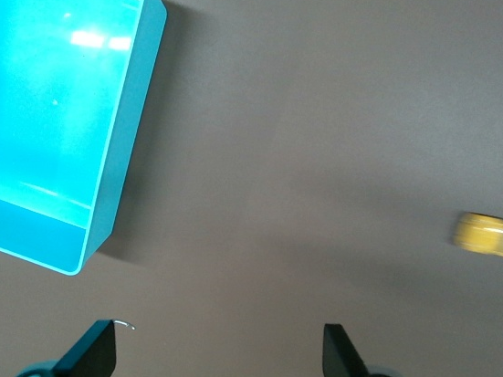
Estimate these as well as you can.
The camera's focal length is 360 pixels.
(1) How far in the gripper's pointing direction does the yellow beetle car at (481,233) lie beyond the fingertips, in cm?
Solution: Approximately 28.4 cm.
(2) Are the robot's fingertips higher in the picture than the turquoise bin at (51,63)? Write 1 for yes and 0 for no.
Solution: 0.
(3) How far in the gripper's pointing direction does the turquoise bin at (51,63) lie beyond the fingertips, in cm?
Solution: Approximately 29.1 cm.
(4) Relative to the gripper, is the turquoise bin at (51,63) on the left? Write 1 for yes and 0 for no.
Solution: 1
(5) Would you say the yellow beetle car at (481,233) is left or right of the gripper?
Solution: Right.
